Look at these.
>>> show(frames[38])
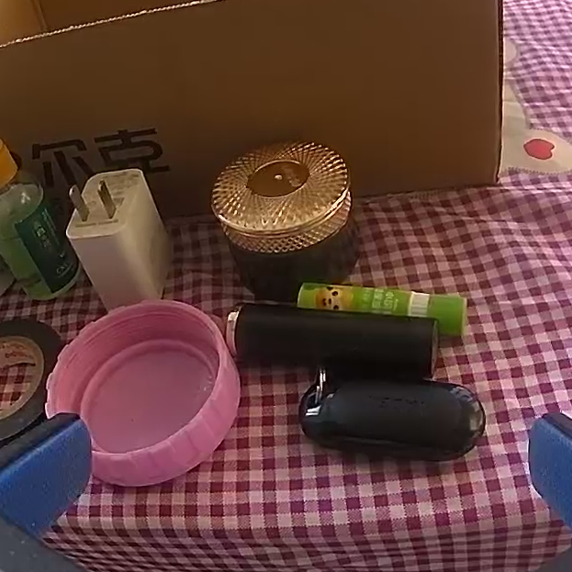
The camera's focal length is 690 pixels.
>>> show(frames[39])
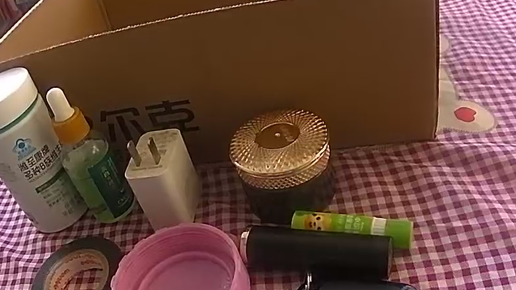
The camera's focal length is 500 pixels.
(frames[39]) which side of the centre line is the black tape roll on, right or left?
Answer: Left
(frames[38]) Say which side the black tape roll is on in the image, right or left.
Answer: Left
